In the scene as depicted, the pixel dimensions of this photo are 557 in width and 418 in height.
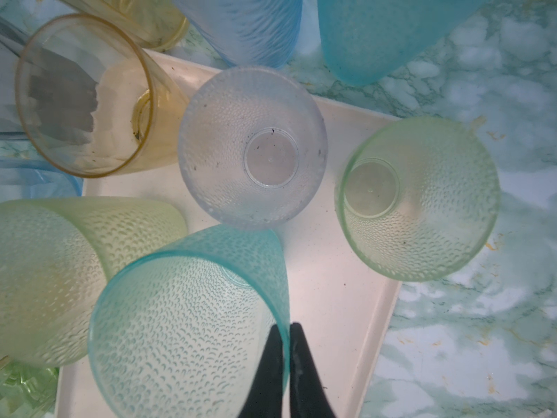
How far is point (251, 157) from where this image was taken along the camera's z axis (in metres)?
0.189

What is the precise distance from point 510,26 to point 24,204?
1.029 feet

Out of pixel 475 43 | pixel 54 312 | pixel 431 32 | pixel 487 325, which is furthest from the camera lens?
pixel 487 325

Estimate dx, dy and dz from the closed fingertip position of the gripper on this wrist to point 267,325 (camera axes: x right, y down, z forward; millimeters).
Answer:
(-8, 22, 57)

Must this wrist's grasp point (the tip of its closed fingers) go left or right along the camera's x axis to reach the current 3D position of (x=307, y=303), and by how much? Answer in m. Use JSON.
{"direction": "right", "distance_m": 0.025}

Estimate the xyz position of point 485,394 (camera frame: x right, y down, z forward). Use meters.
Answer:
(0.182, 0.153, 0.206)

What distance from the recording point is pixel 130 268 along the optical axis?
0.301 ft

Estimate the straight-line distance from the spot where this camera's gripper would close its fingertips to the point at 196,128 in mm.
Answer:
95

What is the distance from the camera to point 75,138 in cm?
14.1

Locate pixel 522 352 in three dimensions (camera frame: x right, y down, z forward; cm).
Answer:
(20.8, 11.5, 19.7)

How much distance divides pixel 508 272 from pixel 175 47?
321mm

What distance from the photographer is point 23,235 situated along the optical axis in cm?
10.9

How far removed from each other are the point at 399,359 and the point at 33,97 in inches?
12.09

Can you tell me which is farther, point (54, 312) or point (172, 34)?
point (172, 34)

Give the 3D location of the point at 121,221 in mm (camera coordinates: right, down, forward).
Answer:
(-85, 6, 129)

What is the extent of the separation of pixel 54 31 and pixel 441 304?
30.5 cm

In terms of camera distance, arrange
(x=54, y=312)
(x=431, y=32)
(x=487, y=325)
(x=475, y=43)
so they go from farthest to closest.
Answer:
1. (x=487, y=325)
2. (x=475, y=43)
3. (x=54, y=312)
4. (x=431, y=32)

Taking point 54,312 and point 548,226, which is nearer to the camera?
point 54,312

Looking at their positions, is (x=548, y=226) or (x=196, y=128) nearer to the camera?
(x=196, y=128)

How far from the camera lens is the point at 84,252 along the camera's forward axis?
107 mm

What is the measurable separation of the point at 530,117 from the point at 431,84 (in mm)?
78

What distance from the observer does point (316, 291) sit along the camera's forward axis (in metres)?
0.203

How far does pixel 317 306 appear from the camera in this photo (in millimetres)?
205

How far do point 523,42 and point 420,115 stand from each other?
8.6 centimetres

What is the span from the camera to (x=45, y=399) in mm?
245

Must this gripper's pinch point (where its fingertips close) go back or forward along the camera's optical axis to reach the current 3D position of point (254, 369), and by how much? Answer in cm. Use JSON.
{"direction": "forward", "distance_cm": 3.0}

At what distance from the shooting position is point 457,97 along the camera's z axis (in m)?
0.174
